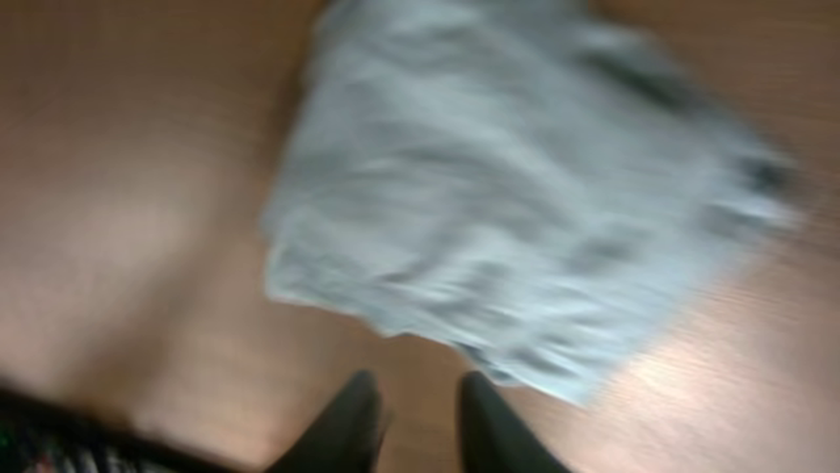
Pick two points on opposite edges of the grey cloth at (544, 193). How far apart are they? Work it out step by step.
Physical span ≈ 24.8 cm
Opposite edges: (304, 105), (730, 261)
Span in pixels = √((730 − 304)² + (261 − 105)²) = 454 px
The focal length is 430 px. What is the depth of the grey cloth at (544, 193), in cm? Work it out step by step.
Depth = focal length × physical span / span in pixels = 430 × 24.8 / 454 = 23.5 cm
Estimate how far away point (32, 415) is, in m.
0.441
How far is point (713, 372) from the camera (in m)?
0.247
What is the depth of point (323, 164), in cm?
25.7
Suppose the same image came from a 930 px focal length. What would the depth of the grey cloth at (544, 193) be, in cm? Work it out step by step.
Depth = focal length × physical span / span in pixels = 930 × 24.8 / 454 = 50.8 cm
